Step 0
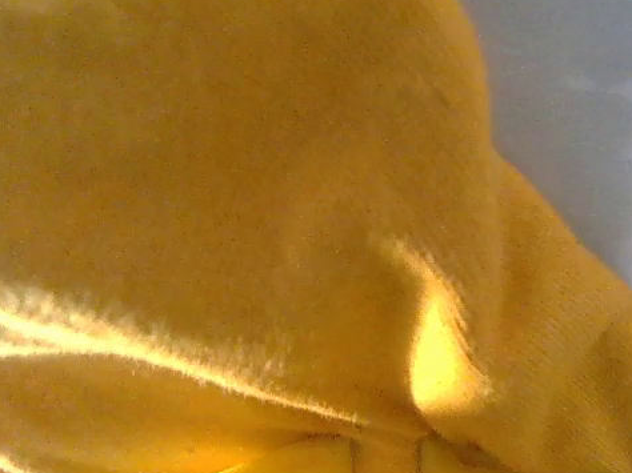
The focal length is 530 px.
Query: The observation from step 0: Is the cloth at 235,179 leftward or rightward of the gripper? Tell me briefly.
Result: I'd say left.
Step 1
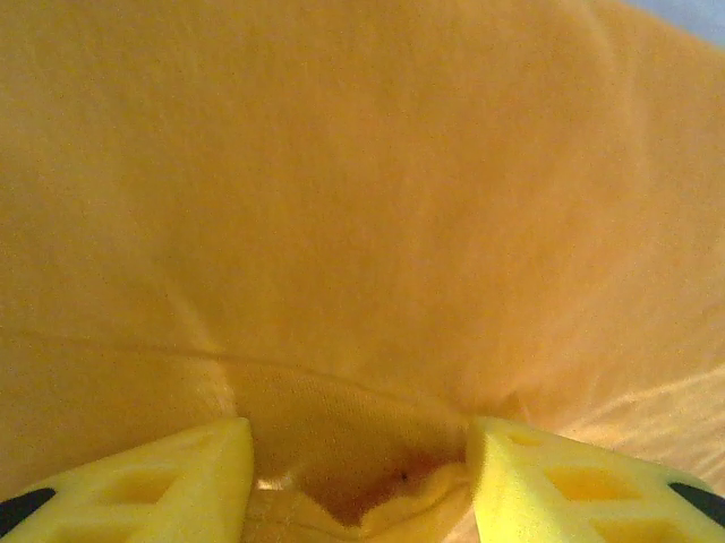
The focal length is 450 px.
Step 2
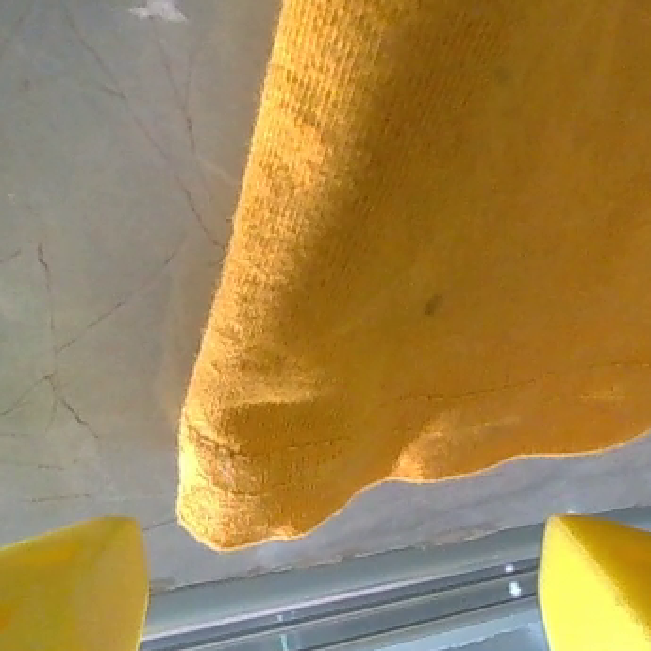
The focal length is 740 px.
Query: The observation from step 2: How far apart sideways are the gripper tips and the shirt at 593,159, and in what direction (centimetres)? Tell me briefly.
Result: For the shirt at 593,159: 3.1 centimeters to the right.
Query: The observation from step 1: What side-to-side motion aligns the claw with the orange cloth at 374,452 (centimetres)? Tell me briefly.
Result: 0.4 centimeters to the right or so.
